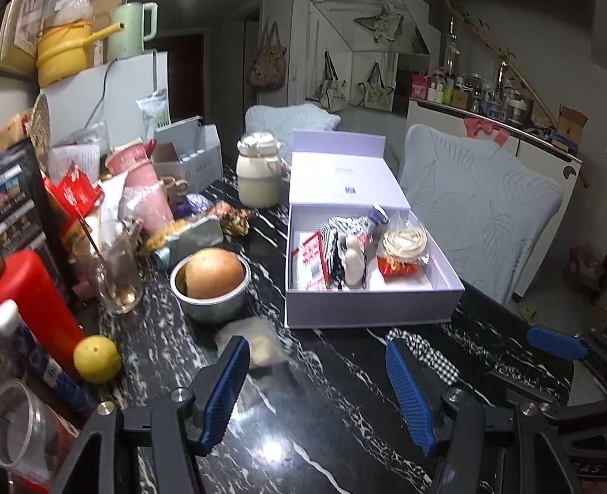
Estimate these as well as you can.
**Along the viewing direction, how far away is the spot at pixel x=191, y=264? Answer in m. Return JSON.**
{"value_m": 0.289}

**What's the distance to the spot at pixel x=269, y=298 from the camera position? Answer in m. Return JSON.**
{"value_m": 0.354}

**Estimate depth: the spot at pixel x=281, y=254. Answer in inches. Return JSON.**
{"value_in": 17.2}

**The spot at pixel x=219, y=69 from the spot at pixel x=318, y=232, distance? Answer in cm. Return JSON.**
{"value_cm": 354.9}

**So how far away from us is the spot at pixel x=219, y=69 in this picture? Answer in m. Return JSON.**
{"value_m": 2.853}

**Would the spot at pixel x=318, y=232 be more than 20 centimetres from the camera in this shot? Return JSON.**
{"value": true}

